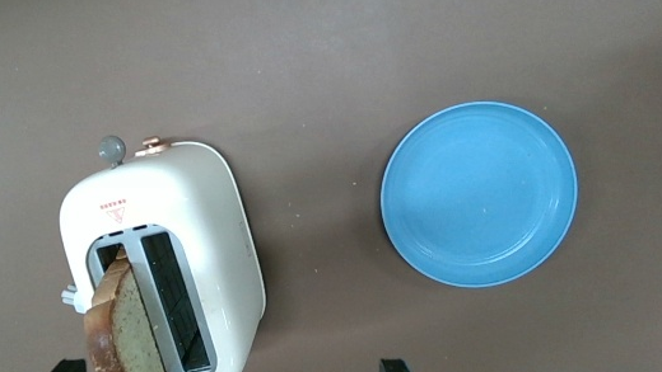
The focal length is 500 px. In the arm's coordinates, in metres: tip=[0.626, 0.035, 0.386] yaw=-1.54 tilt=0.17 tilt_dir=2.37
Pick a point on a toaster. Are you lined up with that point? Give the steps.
Toaster: at (218, 241)
Where the gripper would land: (301, 165)
Gap right in the picture ≈ -0.065 m
Gap up in the picture ≈ -0.045 m
Picture right, in the arm's axes = (cos(yaw), sin(yaw)) = (cos(-1.54), sin(-1.54)) = (0.031, -1.000)
Picture up, in the arm's axes = (-sin(yaw), cos(yaw)) = (1.000, 0.031)
Move = gap right · picture right + gap up · picture up = -0.065 · (0.031, -1.000) + (-0.045) · (1.000, 0.031) = (-0.047, 0.064) m
Target = tip + move = (0.626, 0.035) + (-0.047, 0.064) = (0.579, 0.099) m
Distance to move = √((-0.047)² + 0.064²) = 0.079 m
Lined up (within 0.02 m)? 0.079 ≥ 0.02, so no
